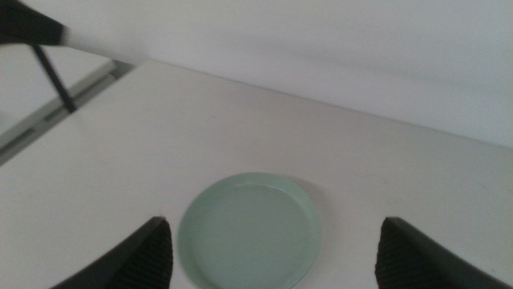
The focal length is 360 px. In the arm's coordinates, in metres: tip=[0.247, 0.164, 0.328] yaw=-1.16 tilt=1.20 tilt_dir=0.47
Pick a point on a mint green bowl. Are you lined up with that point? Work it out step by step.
Mint green bowl: at (250, 229)
Spot straight below the gripper: below the image
Offset right in the image ~ -0.064 m
Offset up in the image ~ 0.224 m
Image right, in the arm's axes = (cos(yaw), sin(yaw)) = (cos(-1.16), sin(-1.16)) = (0.399, -0.917)
Image up, in the arm's axes = (-sin(yaw), cos(yaw)) = (0.917, 0.399)
Move = offset right * image right + offset up * image up = -0.064 * (0.399, -0.917) + 0.224 * (0.917, 0.399) = (0.180, 0.148) m
Goal = tip + move = (0.247, 0.164) + (0.180, 0.148) = (0.427, 0.312) m
Length of the move = sqrt(0.180**2 + 0.148**2) = 0.233 m
Lined up (within 0.02 m)? 0.233 >= 0.02, so no
